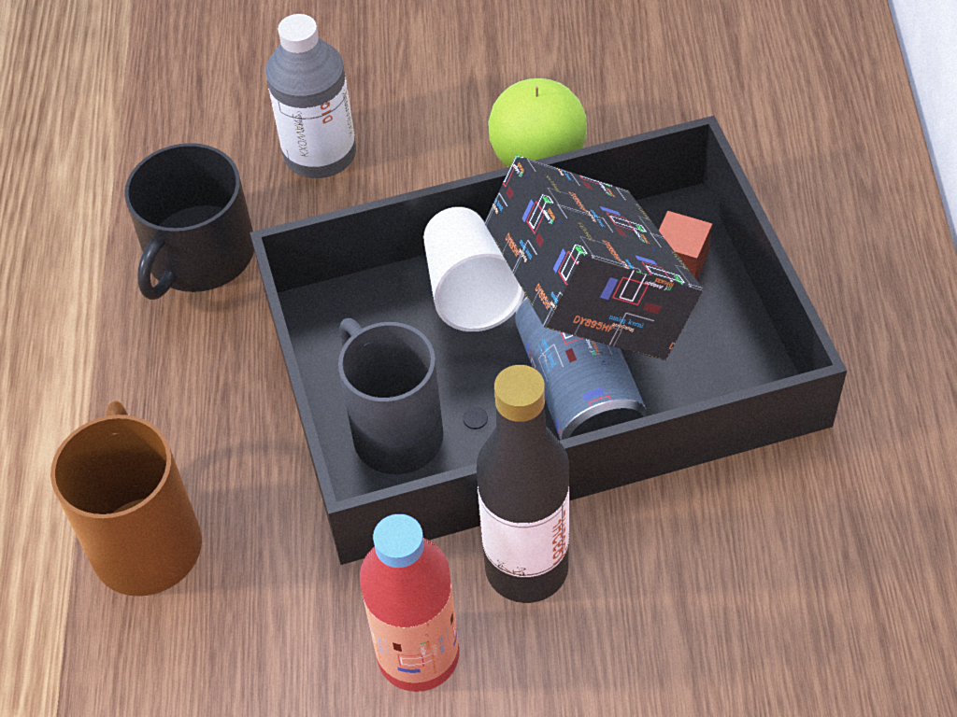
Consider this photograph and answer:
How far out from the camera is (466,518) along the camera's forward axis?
1.181m

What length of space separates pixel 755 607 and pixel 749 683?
2.28 inches

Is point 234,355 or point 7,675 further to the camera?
point 7,675

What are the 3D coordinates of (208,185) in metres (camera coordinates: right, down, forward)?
(-0.222, -0.143, 1.353)

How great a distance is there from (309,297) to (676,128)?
0.322m

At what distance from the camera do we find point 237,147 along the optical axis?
4.648ft

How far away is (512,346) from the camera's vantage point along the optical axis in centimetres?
128.1

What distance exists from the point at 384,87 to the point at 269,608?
50.9 centimetres

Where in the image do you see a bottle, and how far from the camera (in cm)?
(409, 606), 102.4 cm

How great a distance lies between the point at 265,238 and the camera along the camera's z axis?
4.150 feet

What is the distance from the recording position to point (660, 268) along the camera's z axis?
45.16 inches

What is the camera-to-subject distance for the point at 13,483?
7.399 ft

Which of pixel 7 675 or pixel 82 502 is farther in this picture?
pixel 7 675

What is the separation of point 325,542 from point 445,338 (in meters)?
0.197

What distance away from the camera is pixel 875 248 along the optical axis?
4.346 feet

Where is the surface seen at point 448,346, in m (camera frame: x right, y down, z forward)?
(-0.024, -0.009, 1.284)

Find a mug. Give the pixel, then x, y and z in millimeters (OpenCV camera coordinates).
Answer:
(390, 372), at (-66, 11, 1225)

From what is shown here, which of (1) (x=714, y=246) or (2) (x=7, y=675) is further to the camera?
(2) (x=7, y=675)

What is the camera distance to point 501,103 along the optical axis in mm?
1344
